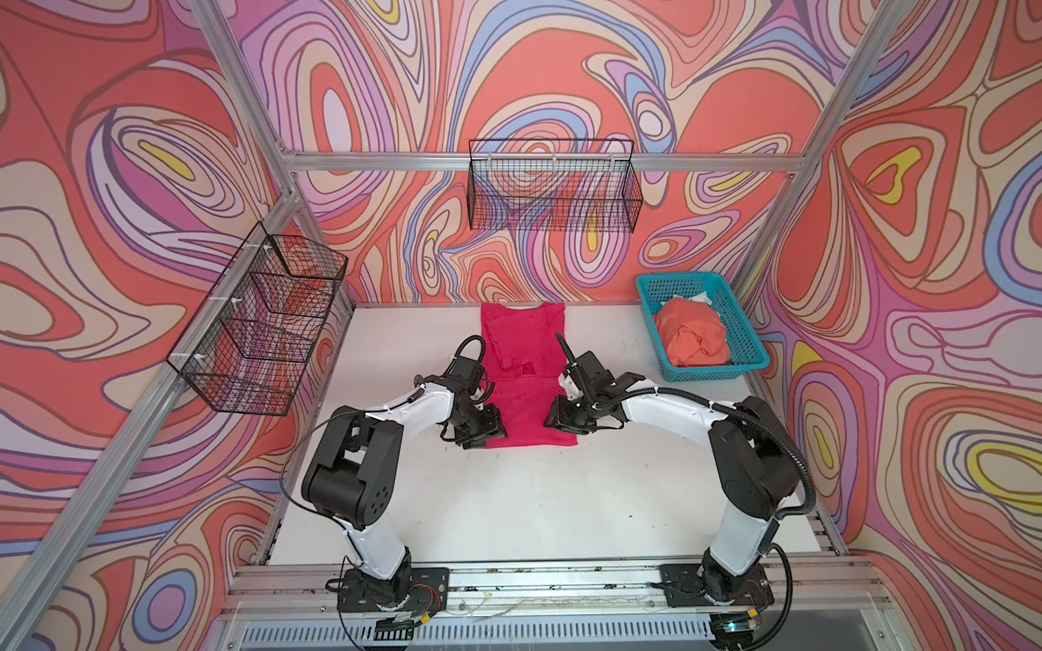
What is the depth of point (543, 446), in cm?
93.6
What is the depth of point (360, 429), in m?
0.53
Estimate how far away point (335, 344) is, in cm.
119.3
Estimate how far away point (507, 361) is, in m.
1.08
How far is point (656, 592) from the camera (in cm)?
75.2
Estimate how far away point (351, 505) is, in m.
0.47
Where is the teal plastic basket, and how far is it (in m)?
(652, 291), 1.206 m
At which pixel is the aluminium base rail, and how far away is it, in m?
(611, 606), 0.732 m
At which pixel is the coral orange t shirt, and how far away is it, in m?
(693, 334), 1.071 m
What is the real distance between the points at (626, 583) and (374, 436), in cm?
58.2
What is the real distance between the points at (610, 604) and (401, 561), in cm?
39.1
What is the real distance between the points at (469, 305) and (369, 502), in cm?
86.8
